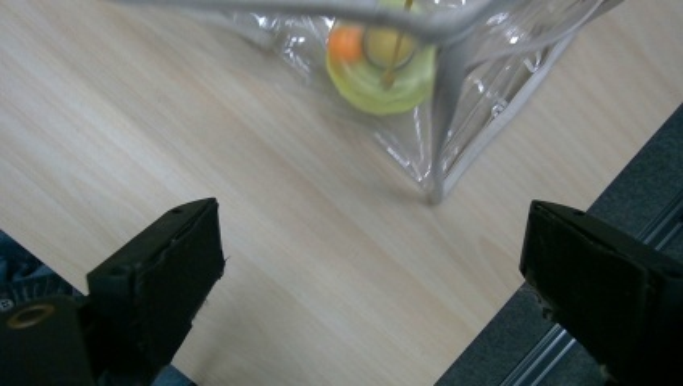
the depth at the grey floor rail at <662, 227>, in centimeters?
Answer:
From the viewpoint of this photo, the grey floor rail at <662, 227> is 102.2 centimeters away.
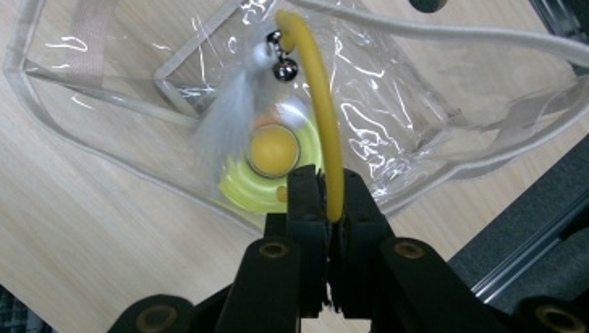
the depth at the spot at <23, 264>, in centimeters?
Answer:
From the viewpoint of this photo, the spot at <23, 264> is 33.5 centimeters away.
